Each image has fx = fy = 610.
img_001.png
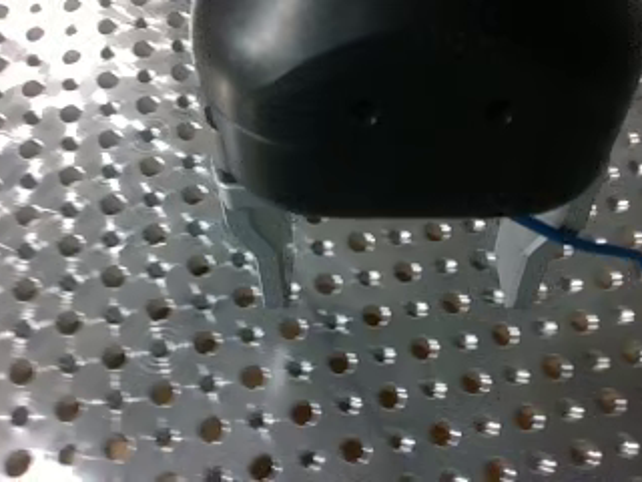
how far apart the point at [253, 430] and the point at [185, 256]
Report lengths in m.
Approximately 0.065 m
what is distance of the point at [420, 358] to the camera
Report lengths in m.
Approximately 0.202 m
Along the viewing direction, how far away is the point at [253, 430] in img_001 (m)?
Approximately 0.191 m
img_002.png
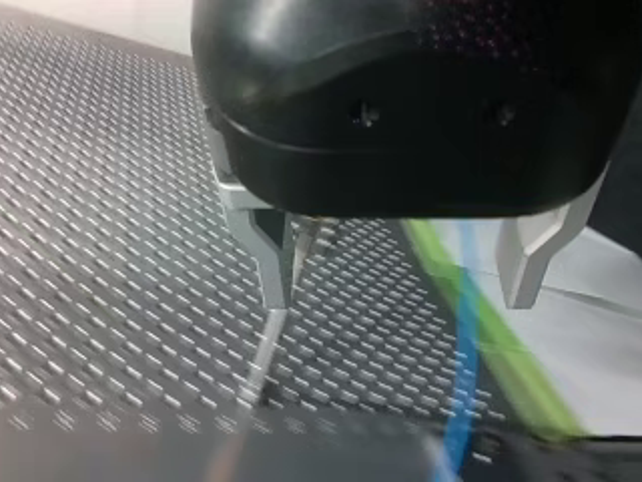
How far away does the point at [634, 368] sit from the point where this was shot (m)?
Approximately 0.542 m
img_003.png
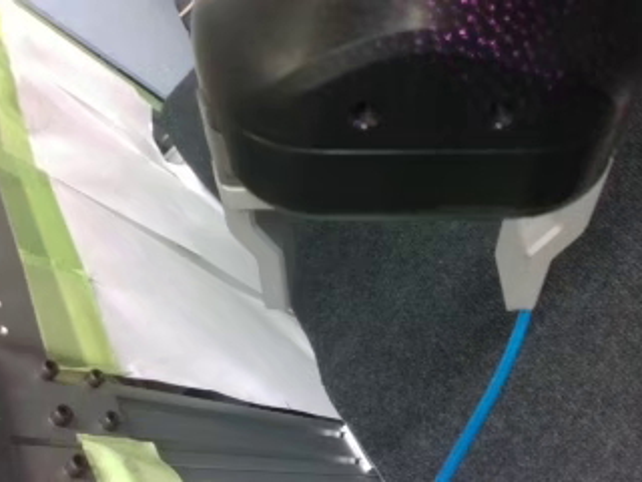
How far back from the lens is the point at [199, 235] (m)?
Approximately 0.681 m
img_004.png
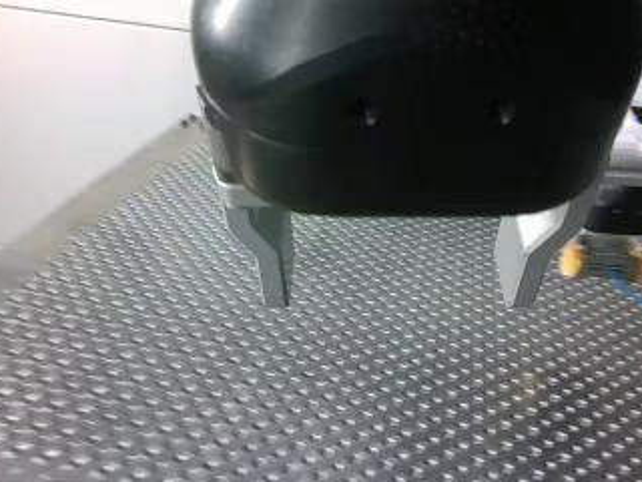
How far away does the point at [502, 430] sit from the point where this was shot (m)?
Approximately 0.431 m
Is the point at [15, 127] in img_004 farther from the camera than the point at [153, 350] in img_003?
Yes
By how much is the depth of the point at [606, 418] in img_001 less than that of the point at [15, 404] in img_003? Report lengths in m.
0.102 m
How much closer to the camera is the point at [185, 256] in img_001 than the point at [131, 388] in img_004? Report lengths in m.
0.233 m
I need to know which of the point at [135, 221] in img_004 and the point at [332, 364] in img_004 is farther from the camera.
The point at [135, 221] in img_004
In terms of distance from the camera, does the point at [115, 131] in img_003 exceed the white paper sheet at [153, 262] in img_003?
Yes
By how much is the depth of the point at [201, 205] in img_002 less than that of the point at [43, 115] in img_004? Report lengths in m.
1.018 m
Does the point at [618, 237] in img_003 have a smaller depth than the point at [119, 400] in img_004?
No
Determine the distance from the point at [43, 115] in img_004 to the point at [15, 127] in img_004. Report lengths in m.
Approximately 0.093 m
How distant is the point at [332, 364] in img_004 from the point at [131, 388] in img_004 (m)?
Approximately 0.151 m
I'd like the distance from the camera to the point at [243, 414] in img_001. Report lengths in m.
Approximately 0.193 m
